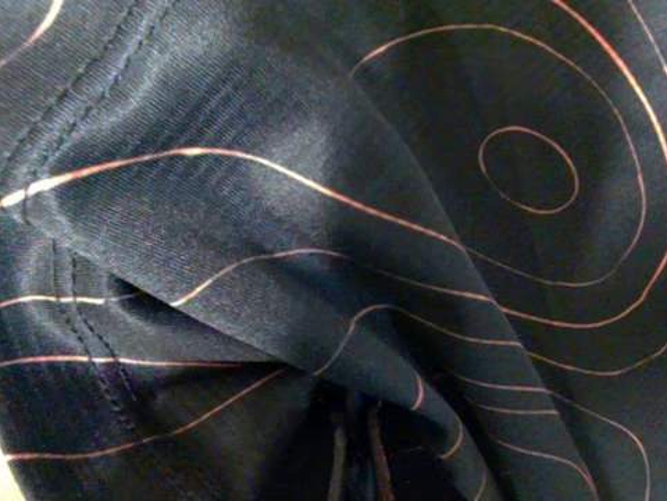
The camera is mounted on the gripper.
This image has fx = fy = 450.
**Question:** Looking at this photo, what's the depth of the point at column 323, row 377? [millimetres]
**Answer:** roughly 89 millimetres

**Question:** What's the distance from my viewpoint to the point at column 580, row 309? [millimetres]
**Answer:** roughly 105 millimetres

**Question:** Depth to the point at column 409, row 469, please. [millimetres]
**Answer:** roughly 60 millimetres

**Question:** What distance separates the point at column 409, row 469 from the point at column 323, row 377? [millimetres]
**Answer:** roughly 32 millimetres

**Question:** What's the distance from my viewpoint to the point at column 206, row 324? [millimetres]
**Answer:** roughly 86 millimetres

**Question:** what depth is the point at column 424, row 224 at
[millimetres]
**Answer:** roughly 89 millimetres

**Question:** How far off is the point at column 111, row 216 from whoever took this picture? [millimetres]
**Answer:** roughly 76 millimetres

**Question:** Could you estimate how far the point at column 60, row 41 is from the camera? [millimetres]
**Answer:** roughly 73 millimetres

